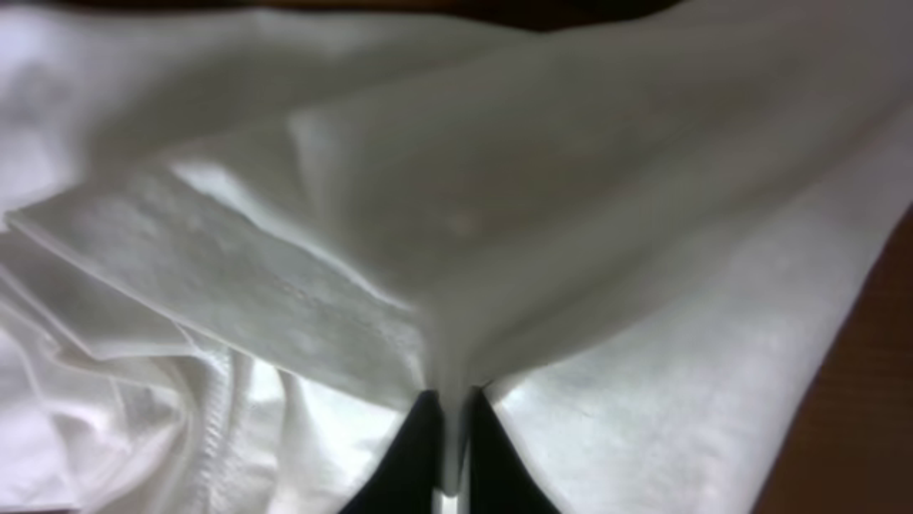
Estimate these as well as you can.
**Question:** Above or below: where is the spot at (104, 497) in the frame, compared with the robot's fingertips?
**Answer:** Below

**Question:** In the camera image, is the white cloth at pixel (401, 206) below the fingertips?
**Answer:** No

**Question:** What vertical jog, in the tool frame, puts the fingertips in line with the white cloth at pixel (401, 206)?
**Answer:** Up by 33 mm

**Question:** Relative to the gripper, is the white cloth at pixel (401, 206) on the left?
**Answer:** Yes

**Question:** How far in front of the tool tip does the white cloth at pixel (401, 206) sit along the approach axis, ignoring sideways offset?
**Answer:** Approximately 40 mm

